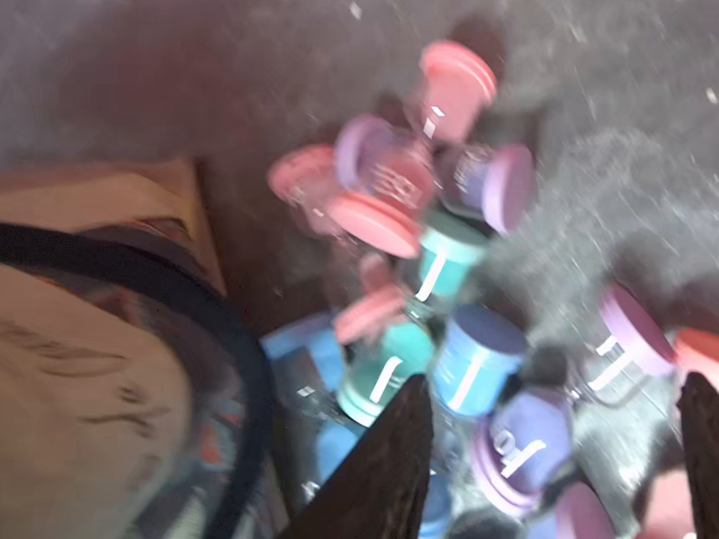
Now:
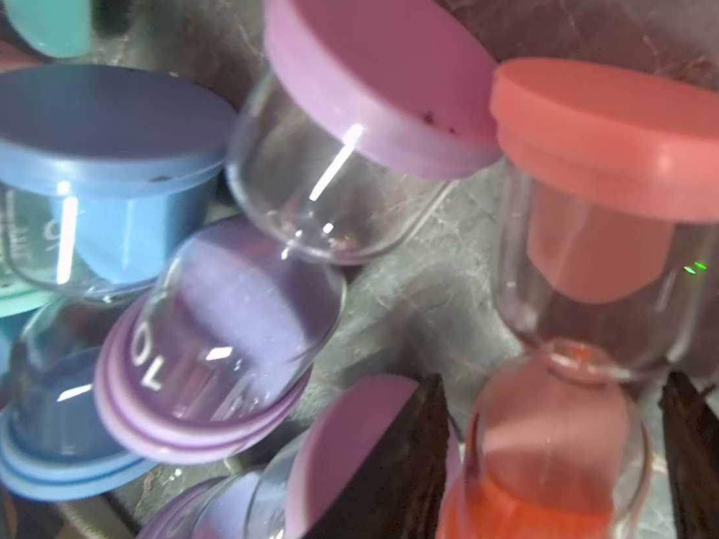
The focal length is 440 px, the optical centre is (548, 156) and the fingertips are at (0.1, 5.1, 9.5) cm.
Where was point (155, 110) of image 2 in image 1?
[506, 331]
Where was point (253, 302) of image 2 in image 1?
[553, 424]
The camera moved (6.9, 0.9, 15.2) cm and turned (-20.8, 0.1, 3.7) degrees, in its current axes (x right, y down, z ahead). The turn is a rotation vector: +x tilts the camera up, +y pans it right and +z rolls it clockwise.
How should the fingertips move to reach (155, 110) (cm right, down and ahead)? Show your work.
In image 1: (506, 331)
Lens distortion: small
Without the rotation = (506, 331) rotated by (20.8, -0.1, -3.7) degrees = (514, 165)
Parallax in x = 514 - 155 = 359 px
Pixels from centre = 514 - 548 = -34 px
Depth = (focal length * move right - pixels from centre * move ahead) / parallax = (440 * 6.9 - (-34) * 15.2) / 359 = (3036 - (-516.8)) / 359 = 3552.8 / 359 = 9.9 cm
Right of the camera = (x - centre x) * depth / focal length = (155 - 548) * 9.9 / 440 = -8.8 cm
Down from the camera = (y - centre y) * depth / focal length = (110 - 156) * 9.9 / 440 = -1.0 cm
From the fingertips = (right, down, depth) - fingertips = (-8.8, -1.0, 9.9) - (0.1, 5.1, 9.5) = (-8.9, -6.1, 0.4) cm
Is that point where the fingertips would close? no
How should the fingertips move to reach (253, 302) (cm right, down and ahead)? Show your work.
In image 1: (553, 424)
Lens distortion: small
Without the rotation = (553, 424) rotated by (20.8, -0.1, -3.7) degrees = (562, 237)
Parallax in x = 562 - 253 = 309 px
Pixels from centre = 562 - 548 = 14 px
Depth = (focal length * move right - pixels from centre * move ahead) / parallax = (440 * 6.9 - 14 * 15.2) / 309 = (3036 - 212.8) / 309 = 2823.2 / 309 = 9.1 cm
Right of the camera: about -6.2 cm
Down from the camera: about 2.8 cm
From the fingertips = (right, down, depth) - fingertips = (-6.2, 2.8, 9.1) - (0.1, 5.1, 9.5) = (-6.3, -2.3, -0.4) cm
Is that point where the fingertips would close? no
